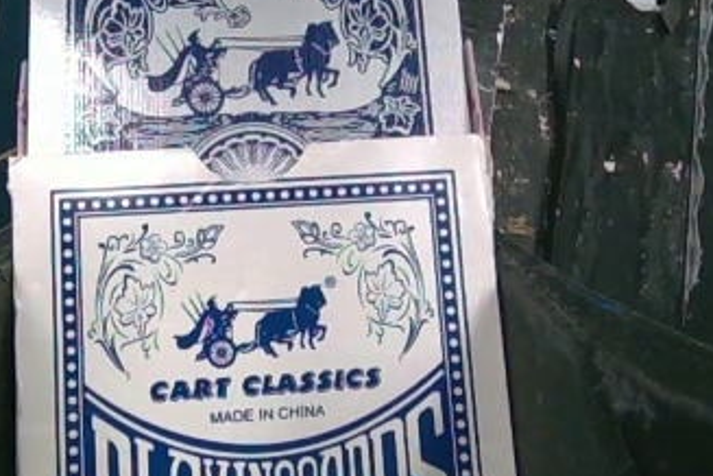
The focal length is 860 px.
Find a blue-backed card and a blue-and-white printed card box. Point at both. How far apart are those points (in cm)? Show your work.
Blue-backed card: at (184, 27), depth ≈ 12.2 cm
Blue-and-white printed card box: at (271, 457), depth ≈ 10.7 cm
Gap across the image ≈ 5.7 cm
Depth gap = 12.2 − 10.7 = 1.5 cm
Straight-line distance = √(gap across the image² + depth gap²) = √(5.7² + 1.5²) = 5.9 cm
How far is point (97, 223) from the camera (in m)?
0.112
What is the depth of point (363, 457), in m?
0.107
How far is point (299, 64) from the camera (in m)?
0.121
